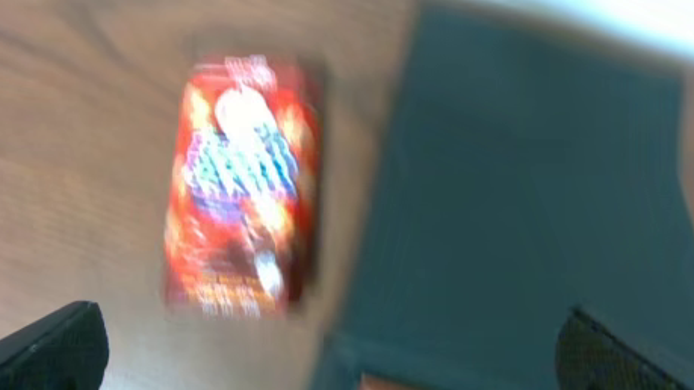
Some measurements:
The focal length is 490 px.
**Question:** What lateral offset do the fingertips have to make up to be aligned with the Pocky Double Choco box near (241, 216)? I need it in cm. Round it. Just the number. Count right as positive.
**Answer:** -5

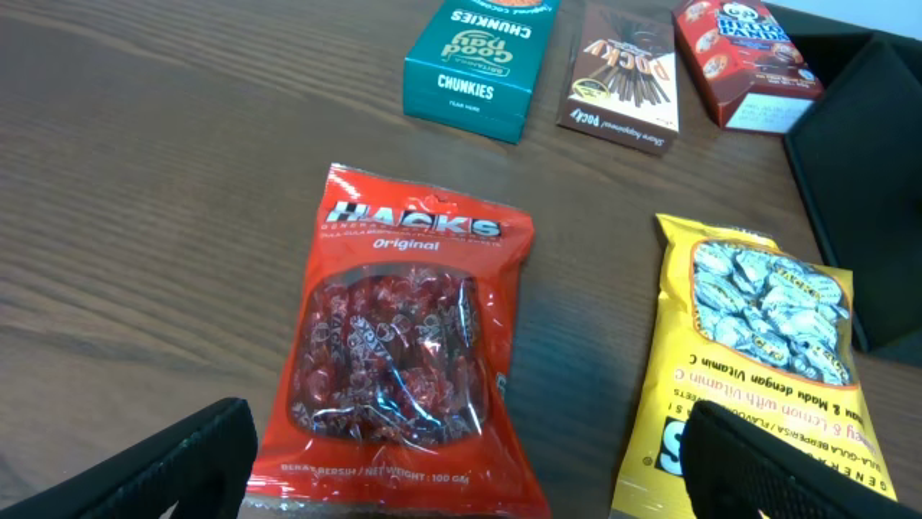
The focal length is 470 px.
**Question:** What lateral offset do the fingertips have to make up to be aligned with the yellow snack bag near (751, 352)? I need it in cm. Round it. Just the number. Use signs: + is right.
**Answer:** +13

